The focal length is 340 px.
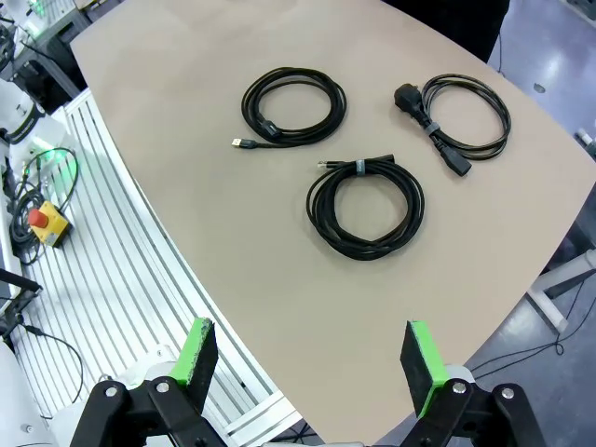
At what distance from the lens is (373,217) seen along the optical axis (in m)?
0.421

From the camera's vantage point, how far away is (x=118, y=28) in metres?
0.696

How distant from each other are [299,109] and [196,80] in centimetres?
21.6

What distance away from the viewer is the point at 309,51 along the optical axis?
0.541 meters

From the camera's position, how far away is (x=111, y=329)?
56.9 cm

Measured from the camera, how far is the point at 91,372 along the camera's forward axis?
54.2 cm

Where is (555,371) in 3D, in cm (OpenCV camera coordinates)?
(111.8, 61.2, 106.2)

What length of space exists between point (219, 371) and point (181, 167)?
1.106 ft

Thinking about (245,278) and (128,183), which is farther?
(128,183)

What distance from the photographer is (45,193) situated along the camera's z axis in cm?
71.8

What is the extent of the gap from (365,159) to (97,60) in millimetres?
714

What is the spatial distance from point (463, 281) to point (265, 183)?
29.0 cm

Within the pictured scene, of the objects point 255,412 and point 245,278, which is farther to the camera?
point 255,412

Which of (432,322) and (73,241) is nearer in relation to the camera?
(432,322)

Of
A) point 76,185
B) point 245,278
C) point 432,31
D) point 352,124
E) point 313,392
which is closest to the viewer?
point 313,392

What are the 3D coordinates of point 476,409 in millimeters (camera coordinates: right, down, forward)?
(53, 53, 80)

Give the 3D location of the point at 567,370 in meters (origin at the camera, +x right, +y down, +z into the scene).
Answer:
(1.192, 0.619, 1.049)

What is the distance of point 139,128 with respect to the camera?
1.755ft

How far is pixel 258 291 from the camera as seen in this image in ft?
1.339

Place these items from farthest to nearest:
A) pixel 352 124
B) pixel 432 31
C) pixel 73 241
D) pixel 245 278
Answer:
pixel 73 241, pixel 432 31, pixel 352 124, pixel 245 278

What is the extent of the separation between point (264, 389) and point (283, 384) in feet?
0.517

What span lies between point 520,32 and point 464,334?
239.5 cm

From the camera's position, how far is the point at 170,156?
50.0cm
